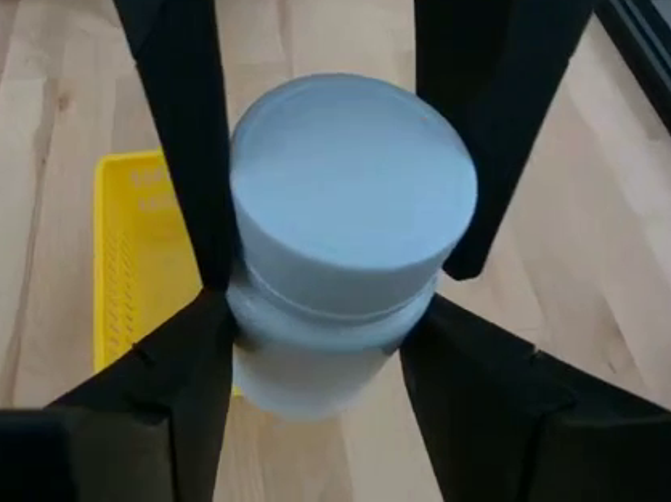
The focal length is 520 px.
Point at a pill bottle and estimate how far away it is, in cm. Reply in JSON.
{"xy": [349, 238], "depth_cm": 6.6}
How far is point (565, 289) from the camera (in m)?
0.34
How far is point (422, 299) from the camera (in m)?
0.08
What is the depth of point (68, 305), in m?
0.33
